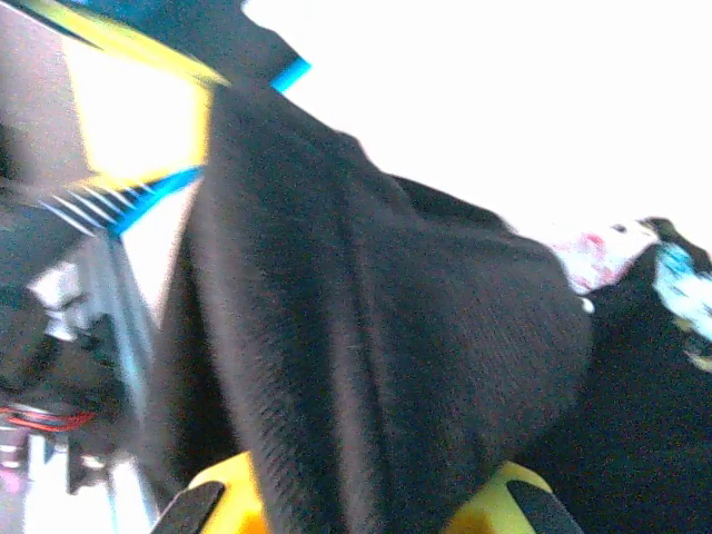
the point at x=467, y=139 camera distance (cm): 39.8
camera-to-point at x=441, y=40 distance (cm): 50.8
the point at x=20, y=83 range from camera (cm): 11.7
